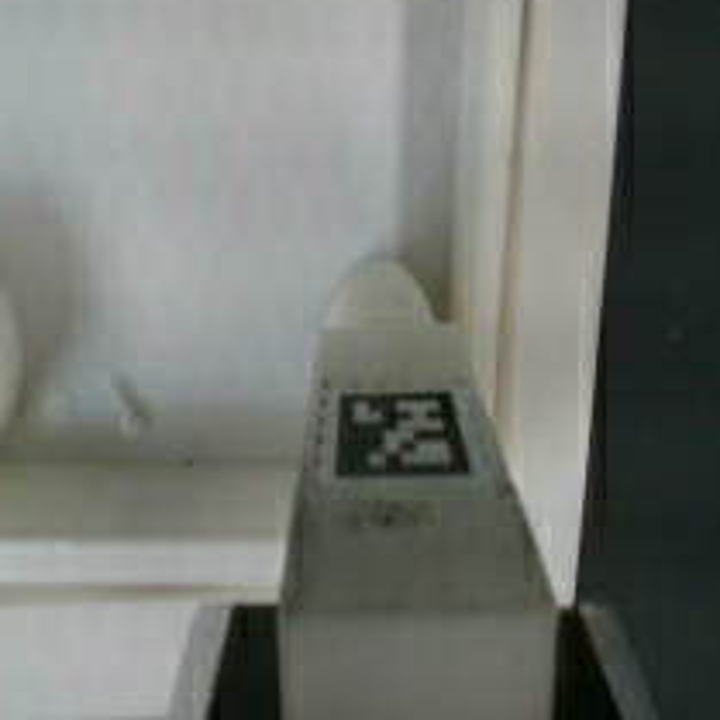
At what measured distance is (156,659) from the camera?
145 millimetres

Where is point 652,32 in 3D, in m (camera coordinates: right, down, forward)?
(0.079, -0.050, 0.146)

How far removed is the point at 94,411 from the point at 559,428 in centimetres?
12.8

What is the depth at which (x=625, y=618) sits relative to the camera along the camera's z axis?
0.591 ft

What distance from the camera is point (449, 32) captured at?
14.3 cm

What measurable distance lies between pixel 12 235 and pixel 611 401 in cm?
17.3

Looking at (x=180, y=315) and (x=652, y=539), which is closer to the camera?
(x=180, y=315)

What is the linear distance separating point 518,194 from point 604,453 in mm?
69

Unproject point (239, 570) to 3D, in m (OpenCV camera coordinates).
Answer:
(-0.031, 0.031, 0.141)

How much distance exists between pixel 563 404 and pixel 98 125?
126 millimetres

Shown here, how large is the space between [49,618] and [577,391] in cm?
13.8

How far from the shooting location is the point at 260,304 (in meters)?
0.154

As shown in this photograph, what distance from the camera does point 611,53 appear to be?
0.121 metres

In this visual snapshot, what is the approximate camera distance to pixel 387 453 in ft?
0.262

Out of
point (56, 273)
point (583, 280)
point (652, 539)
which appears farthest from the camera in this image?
point (652, 539)

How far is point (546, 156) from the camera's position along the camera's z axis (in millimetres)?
124

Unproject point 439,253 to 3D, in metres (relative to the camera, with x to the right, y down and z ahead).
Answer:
(0.023, -0.017, 0.154)

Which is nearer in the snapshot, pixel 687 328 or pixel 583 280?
pixel 583 280

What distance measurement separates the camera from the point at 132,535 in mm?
141

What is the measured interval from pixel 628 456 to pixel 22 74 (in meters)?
0.182

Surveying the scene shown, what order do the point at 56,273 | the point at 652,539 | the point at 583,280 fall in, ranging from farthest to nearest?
the point at 652,539
the point at 56,273
the point at 583,280

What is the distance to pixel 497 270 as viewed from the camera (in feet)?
0.422
